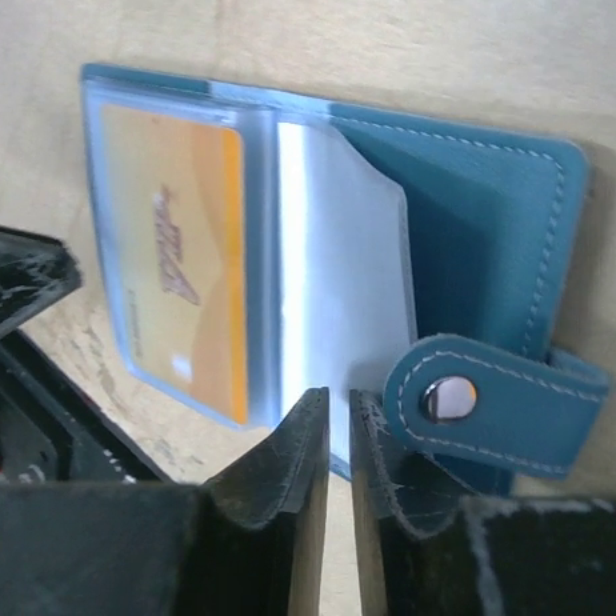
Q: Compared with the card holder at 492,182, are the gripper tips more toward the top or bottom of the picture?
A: bottom
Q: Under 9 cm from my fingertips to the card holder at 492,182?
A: yes
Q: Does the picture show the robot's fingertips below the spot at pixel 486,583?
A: no
